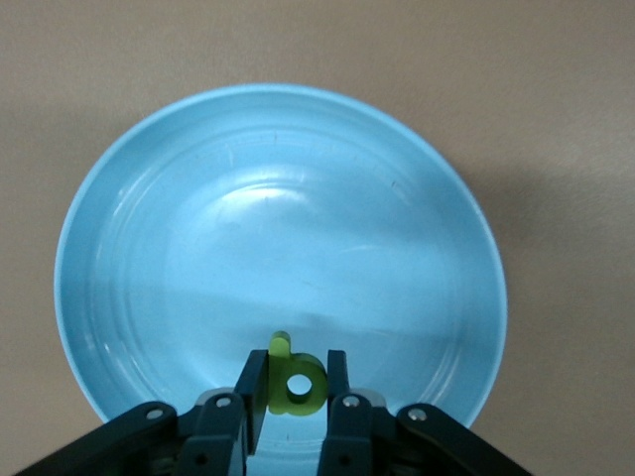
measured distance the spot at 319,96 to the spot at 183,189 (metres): 0.08
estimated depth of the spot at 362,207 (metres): 0.18
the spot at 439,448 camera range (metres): 0.10
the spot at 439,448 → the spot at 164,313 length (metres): 0.15
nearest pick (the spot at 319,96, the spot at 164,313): spot at 319,96
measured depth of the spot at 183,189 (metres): 0.18
